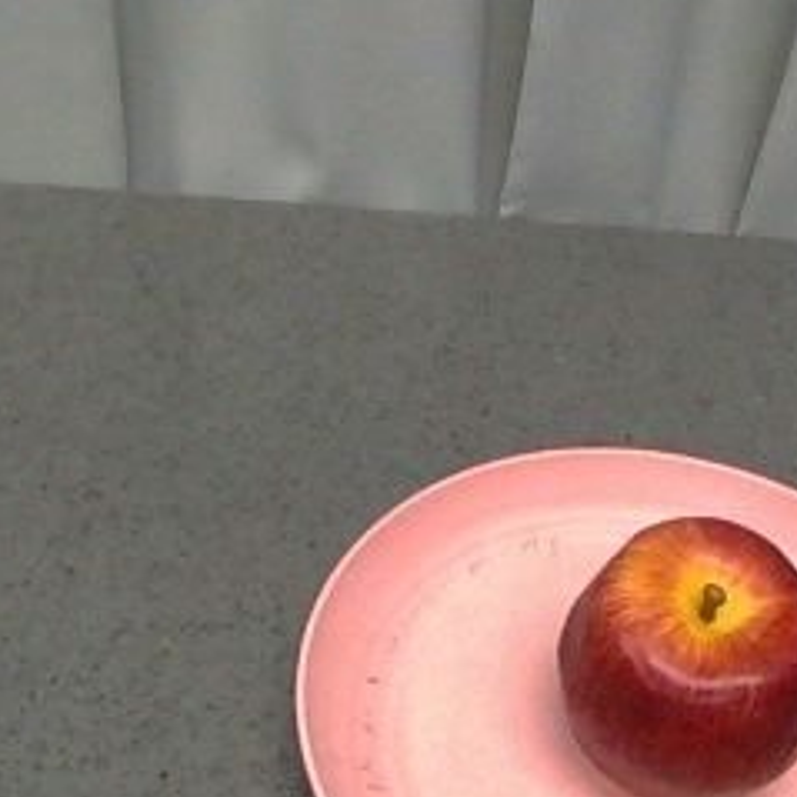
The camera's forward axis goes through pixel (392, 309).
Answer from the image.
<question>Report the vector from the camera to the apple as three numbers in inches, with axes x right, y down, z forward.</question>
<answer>(3.3, 3.7, 14.6)</answer>
